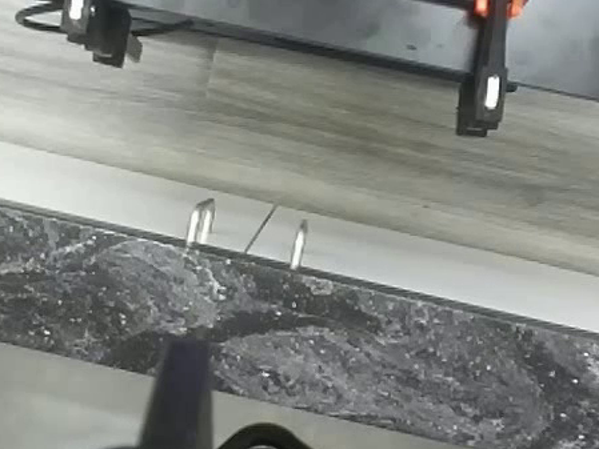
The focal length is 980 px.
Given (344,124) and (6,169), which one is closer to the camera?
(6,169)

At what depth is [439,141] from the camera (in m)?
1.372

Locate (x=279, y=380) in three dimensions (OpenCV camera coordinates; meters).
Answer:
(-0.012, 0.097, 0.605)

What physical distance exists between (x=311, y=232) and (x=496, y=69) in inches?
7.97

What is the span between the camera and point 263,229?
0.694 metres

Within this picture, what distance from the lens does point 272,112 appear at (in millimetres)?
1383

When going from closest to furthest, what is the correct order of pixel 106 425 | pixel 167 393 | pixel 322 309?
pixel 167 393, pixel 322 309, pixel 106 425

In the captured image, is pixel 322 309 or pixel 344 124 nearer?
pixel 322 309

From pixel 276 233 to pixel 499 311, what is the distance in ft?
0.564

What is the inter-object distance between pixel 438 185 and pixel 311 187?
179mm

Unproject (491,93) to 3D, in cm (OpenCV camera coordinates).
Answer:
(11.7, -7.9, 59.9)

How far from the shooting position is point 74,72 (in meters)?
1.406

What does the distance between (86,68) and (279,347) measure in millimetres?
904

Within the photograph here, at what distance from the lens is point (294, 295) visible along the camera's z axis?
598 mm

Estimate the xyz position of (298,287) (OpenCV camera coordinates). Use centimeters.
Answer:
(-0.1, 3.9, 59.7)

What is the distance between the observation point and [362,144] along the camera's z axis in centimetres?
137.9

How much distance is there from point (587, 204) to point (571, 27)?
785mm

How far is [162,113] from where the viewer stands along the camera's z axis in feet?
4.589

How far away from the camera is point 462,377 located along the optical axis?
0.601m

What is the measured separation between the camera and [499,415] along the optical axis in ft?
1.978

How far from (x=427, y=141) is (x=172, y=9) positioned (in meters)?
0.781

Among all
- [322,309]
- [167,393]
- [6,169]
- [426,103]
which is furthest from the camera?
[426,103]

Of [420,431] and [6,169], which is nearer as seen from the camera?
[420,431]
